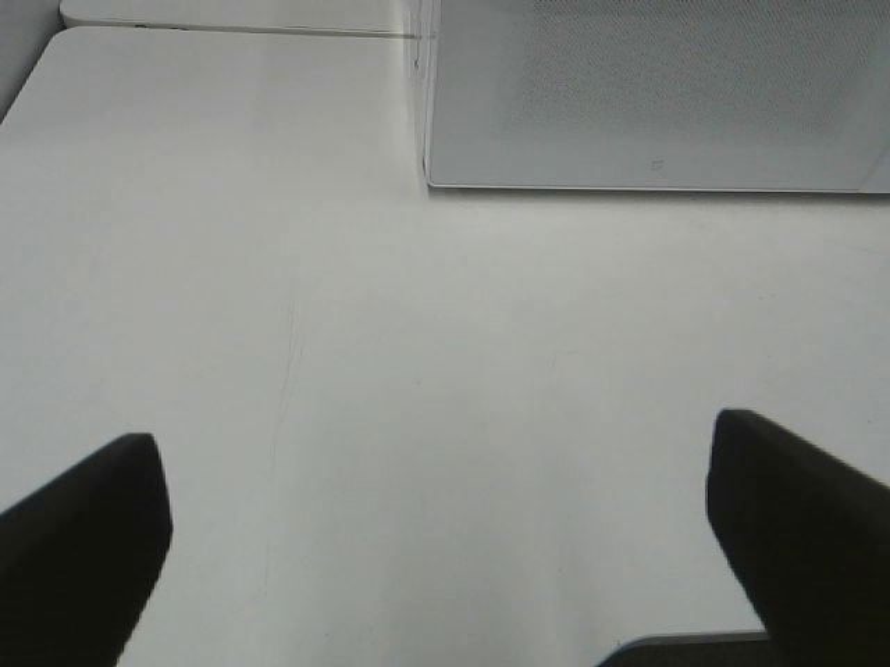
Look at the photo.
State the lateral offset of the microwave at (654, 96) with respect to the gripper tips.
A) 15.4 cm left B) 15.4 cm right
B
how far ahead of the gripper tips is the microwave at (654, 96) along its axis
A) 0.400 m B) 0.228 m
A
